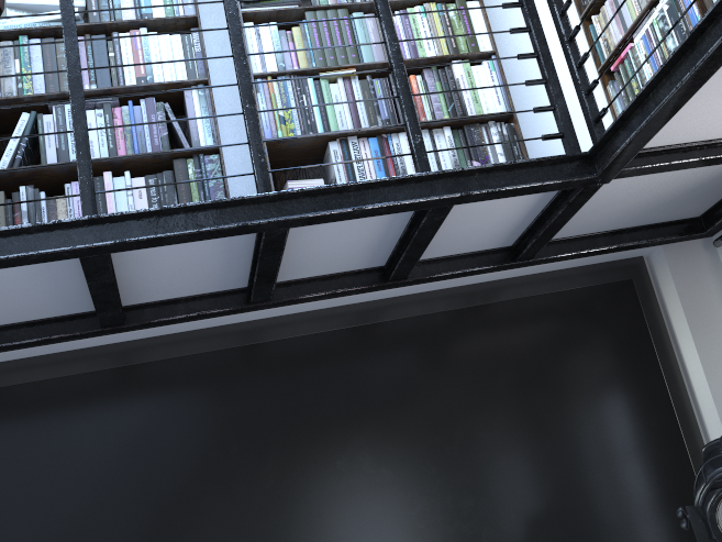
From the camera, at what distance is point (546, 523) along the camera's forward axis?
150 inches

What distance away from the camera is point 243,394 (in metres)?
3.79

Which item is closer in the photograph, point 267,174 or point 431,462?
point 267,174

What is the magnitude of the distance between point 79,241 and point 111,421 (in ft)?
3.56

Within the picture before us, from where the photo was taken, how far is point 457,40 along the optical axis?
3.99m

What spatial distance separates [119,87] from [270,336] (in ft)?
3.65

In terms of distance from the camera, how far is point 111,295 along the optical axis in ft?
10.7

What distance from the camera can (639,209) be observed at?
12.6 feet

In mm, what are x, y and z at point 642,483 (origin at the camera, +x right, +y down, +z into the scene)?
(1120, 841, 3917)

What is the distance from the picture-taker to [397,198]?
3.00 meters

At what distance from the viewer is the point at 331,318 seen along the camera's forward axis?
3.93 metres

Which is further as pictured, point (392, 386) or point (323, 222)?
point (392, 386)

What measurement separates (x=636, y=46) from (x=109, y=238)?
93.3 inches

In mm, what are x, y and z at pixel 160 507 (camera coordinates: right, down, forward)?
(-709, 835, 3619)

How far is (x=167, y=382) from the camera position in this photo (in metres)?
3.76

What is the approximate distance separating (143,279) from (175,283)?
14 centimetres

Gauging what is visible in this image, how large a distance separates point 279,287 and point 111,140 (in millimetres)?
832

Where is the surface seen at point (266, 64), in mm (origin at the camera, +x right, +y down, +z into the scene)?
(-374, -815, 3812)

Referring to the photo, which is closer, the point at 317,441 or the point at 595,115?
the point at 595,115

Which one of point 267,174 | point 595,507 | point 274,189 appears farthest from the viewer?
point 595,507

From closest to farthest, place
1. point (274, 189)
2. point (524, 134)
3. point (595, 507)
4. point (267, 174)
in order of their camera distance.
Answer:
point (267, 174)
point (274, 189)
point (595, 507)
point (524, 134)

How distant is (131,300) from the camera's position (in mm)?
3581

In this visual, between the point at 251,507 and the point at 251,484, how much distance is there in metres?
0.08
